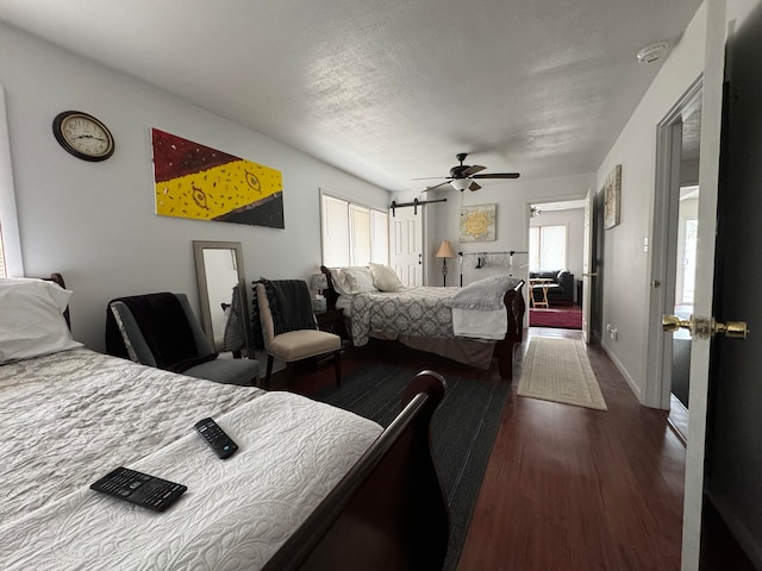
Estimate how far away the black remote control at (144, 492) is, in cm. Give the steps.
Edge pixels: (100, 477), (177, 501)
Actual span parallel to the image plane: about 15.4 cm
Span in the image = sqrt((177 - 100)^2 + (501 - 477)^2) = 81 px
Focal length: about 320 px
Depth = focal length * actual span / span in the image = 320 * 15.4 / 81 = 60.8 cm
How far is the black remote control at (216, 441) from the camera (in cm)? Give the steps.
Edge pixels: (200, 420), (232, 457)
Actual span parallel to the image plane: about 11.9 cm
Span in the image = sqrt((232 - 200)^2 + (457 - 420)^2) = 49 px
Depth = focal length * actual span / span in the image = 320 * 11.9 / 49 = 77.7 cm
